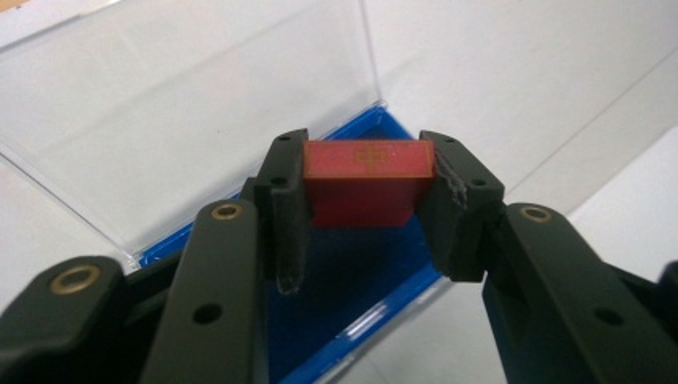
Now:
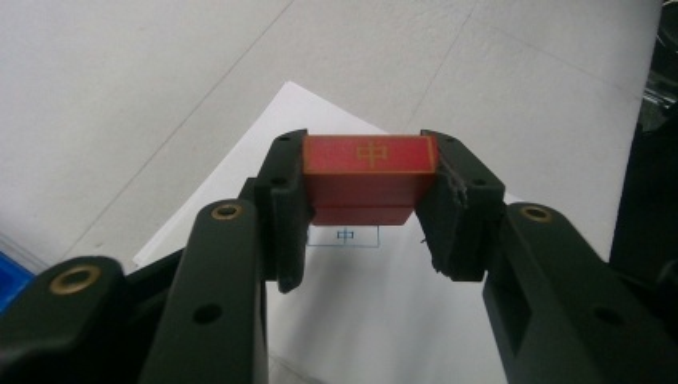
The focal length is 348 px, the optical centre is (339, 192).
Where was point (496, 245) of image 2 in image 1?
on the gripper
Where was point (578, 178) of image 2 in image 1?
out of view
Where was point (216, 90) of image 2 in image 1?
[603, 115]
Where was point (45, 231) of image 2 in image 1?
hidden
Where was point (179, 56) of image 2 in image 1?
[568, 78]
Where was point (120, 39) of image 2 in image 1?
[517, 53]
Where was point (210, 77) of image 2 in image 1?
[597, 102]
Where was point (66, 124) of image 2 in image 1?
[479, 110]
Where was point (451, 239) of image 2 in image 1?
on the gripper
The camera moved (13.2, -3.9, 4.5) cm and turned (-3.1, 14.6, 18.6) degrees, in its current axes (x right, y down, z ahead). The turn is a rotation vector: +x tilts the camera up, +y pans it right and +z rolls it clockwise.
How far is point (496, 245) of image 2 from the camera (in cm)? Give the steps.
In image 1: it moves with the camera, so can't triangulate
Depth ≈ 8.0 cm
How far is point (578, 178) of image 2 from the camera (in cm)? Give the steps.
In image 1: out of view, so can't triangulate
Depth ≈ 17.0 cm
